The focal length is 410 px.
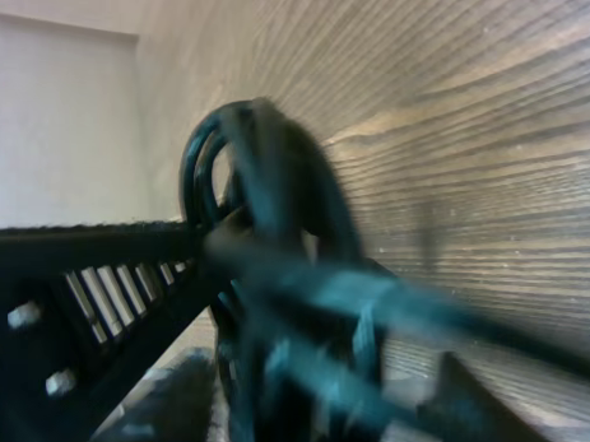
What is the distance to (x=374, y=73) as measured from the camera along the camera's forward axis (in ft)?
0.83

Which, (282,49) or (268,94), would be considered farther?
(268,94)

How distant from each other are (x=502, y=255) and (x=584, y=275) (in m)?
0.04

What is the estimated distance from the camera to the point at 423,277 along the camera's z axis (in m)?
0.23

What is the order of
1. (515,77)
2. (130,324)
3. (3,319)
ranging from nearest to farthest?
(3,319) → (130,324) → (515,77)

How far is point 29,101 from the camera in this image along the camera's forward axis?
0.82m

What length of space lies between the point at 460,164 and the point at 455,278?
0.06 m

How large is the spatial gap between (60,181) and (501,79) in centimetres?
84.3

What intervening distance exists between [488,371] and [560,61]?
14.8 cm

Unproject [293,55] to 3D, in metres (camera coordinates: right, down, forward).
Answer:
(0.000, -0.134, 0.334)

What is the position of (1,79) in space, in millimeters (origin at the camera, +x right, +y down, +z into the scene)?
(-532, -259, 797)

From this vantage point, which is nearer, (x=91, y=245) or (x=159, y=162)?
(x=91, y=245)

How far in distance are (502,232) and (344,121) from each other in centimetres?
13.8

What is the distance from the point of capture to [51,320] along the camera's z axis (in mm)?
115

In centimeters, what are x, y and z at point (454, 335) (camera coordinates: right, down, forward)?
(8.7, 6.3, 21.9)

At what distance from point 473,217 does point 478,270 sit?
27 mm

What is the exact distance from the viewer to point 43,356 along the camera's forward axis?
0.11 meters

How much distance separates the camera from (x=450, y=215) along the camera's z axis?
0.21 metres

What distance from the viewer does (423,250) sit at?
0.23 m

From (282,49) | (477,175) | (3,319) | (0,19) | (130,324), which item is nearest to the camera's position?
(3,319)

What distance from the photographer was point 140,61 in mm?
858

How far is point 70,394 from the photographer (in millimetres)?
115

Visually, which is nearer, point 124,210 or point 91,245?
point 91,245
